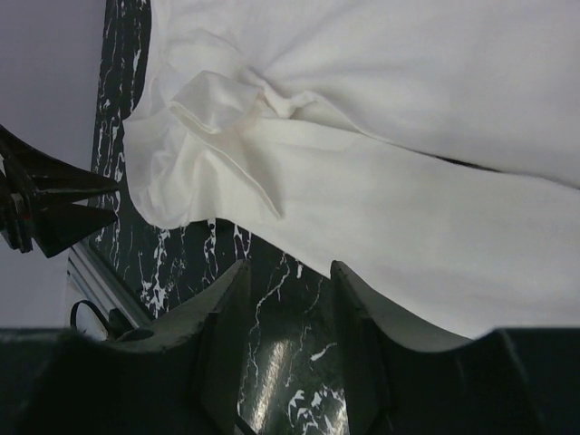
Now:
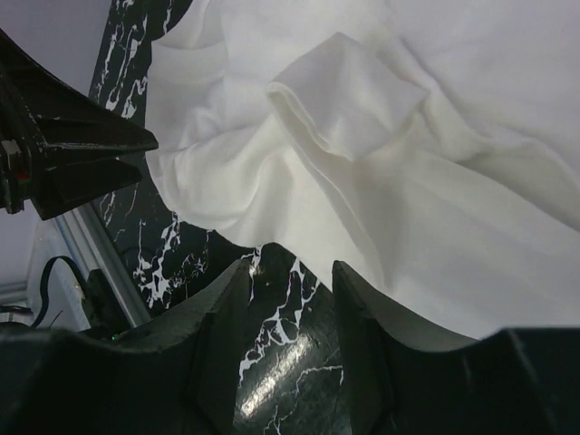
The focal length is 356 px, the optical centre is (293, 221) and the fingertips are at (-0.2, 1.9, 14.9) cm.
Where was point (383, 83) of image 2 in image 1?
[233, 89]
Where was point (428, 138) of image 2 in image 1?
[269, 111]
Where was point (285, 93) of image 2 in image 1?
[176, 106]
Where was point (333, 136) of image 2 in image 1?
[210, 123]
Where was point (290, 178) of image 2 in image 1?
[214, 170]
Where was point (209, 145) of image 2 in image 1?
[164, 169]
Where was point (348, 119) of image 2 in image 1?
[217, 111]
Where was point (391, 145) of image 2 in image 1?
[255, 125]
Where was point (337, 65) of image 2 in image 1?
[206, 86]
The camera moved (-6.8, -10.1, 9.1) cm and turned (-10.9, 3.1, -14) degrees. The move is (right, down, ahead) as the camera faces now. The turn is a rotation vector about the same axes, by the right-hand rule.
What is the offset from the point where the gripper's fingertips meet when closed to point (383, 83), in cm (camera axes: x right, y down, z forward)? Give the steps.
In image 1: (233, 89)
Lens distortion: small
Corrected for the turn = (233, 89) rotated by (10.9, -3.1, 14) degrees = (253, -11)
Disparity in x = 253 - 383 = -130 px
Pixels from centre = 253 - 293 = -40 px
Depth = (focal length · move right - pixels from centre · move ahead) / disparity = (356 · (-6.8) - (-40) · 9.1) / (-130) = (-2420.8 - (-364)) / (-130) = -2056.8 / (-130) = 15.8 cm
Right of the camera = (x - centre x) · depth / focal length = (383 - 293) · 15.8 / 356 = 4.0 cm
Down from the camera = (y - centre y) · depth / focal length = (83 - 221) · 15.8 / 356 = -6.1 cm
Offset = (right, down, depth) - fingertips = (4.0, -6.1, 15.8) - (-0.2, 1.9, 14.9) = (4.2, -8.0, 0.9) cm
Between the fingers? no
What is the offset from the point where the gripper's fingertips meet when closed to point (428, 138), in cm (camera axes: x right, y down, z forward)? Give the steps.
In image 1: (269, 111)
Lens distortion: small
Corrected for the turn = (269, 111) rotated by (10.9, -3.1, 14) degrees = (285, 26)
Disparity in x = 285 - 428 = -143 px
Pixels from centre = 285 - 293 = -8 px
Depth = (focal length · move right - pixels from centre · move ahead) / disparity = (356 · (-6.8) - (-8) · 9.1) / (-143) = (-2420.8 - (-72.8)) / (-143) = -2348 / (-143) = 16.4 cm
Right of the camera = (x - centre x) · depth / focal length = (428 - 293) · 16.4 / 356 = 6.2 cm
Down from the camera = (y - centre y) · depth / focal length = (138 - 221) · 16.4 / 356 = -3.8 cm
Offset = (right, down, depth) - fingertips = (6.2, -3.8, 16.4) - (-0.2, 1.9, 14.9) = (6.4, -5.7, 1.5) cm
Between the fingers? no
